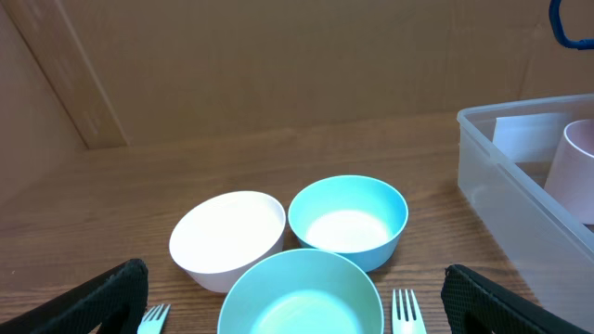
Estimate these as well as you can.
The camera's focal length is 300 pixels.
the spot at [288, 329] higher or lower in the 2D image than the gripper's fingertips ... lower
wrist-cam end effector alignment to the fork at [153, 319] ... 13 cm to the left, 17 cm down
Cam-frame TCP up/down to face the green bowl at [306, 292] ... down
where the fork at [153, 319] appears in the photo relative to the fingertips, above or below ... below
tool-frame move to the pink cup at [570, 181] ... 27 cm to the right, 7 cm down, 19 cm forward
